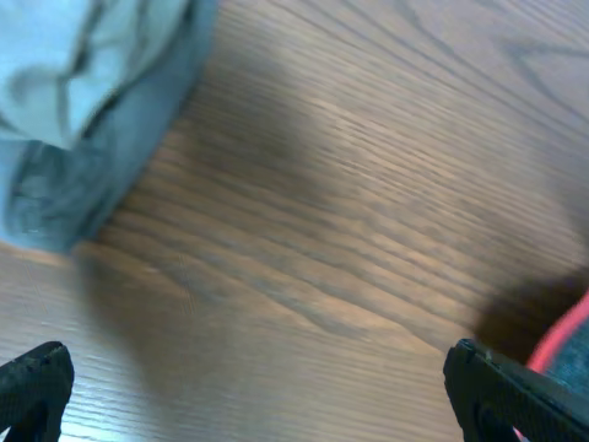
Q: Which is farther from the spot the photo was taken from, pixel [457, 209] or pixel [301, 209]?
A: pixel [457, 209]
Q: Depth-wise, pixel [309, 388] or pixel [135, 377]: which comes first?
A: pixel [135, 377]
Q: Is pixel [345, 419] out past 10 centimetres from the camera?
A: yes
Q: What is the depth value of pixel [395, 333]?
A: 25 centimetres
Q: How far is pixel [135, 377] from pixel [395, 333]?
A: 15 centimetres
